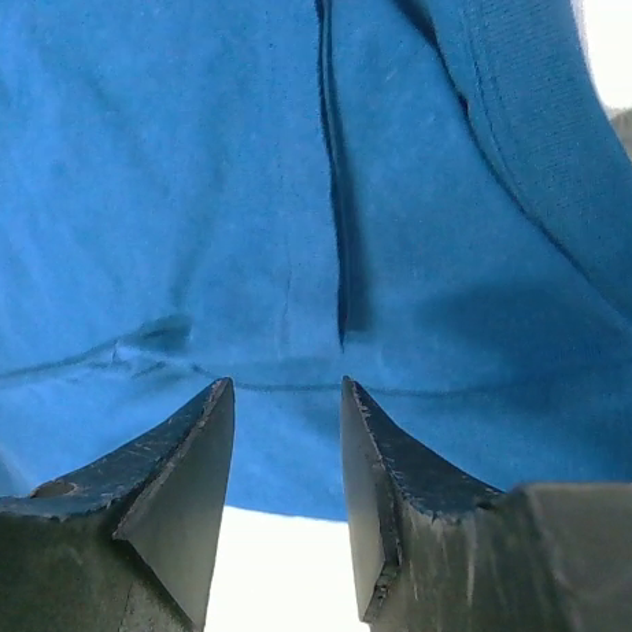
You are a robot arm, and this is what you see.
Gripper needs to go left or right to reach the blue cloth seen at x=126, y=202?

left

Compute the distance along the gripper's forward axis from the finger tips to the blue cloth seen at x=126, y=202.

10.5 centimeters

